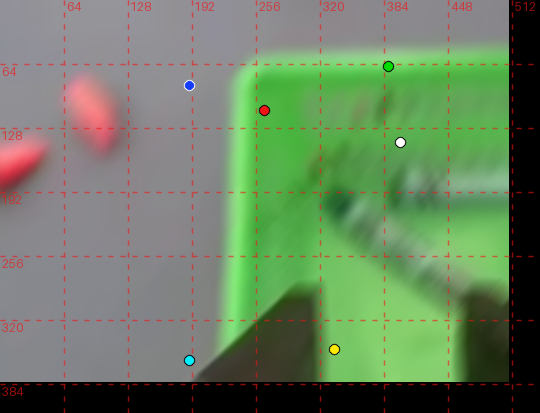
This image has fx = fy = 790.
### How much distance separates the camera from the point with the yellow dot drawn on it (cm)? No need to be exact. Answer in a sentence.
The point with the yellow dot drawn on it has a depth from the camera of 24 cm.

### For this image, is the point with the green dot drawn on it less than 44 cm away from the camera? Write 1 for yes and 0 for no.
1

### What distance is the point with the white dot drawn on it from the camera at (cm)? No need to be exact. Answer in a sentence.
The camera sees the point with the white dot drawn on it at a depth of 24 cm.

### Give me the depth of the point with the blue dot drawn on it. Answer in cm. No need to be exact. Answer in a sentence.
From the lens, the point with the blue dot drawn on it is about 29 cm away.

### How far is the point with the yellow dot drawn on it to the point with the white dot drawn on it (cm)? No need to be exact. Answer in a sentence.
Measured point to point, the point with the yellow dot drawn on it and the point with the white dot drawn on it are 7 cm apart.

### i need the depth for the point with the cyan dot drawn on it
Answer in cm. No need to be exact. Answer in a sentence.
The camera is separated from the point with the cyan dot drawn on it by 24 cm.

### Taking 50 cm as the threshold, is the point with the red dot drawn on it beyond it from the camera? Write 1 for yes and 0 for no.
0

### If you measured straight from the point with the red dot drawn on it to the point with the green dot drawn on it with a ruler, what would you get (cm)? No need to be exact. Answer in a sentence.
The estimated distance from the point with the green dot drawn on it to the point with the red dot drawn on it is 4 cm.

